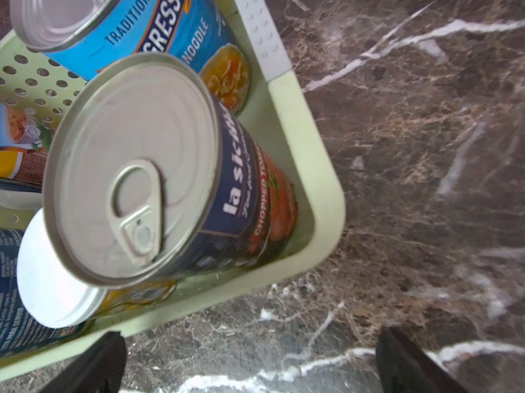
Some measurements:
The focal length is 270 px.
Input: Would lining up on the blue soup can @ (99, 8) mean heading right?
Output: Nope
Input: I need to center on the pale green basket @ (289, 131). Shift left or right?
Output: Right
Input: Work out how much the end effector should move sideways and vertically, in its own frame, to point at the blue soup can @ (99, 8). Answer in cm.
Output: 6.3 cm left, then 10.2 cm up
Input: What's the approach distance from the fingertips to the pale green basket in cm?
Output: 3.3 cm
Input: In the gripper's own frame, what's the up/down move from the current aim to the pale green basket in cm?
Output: 6.3 cm up
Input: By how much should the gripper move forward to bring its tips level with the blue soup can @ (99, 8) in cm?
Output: 7.0 cm
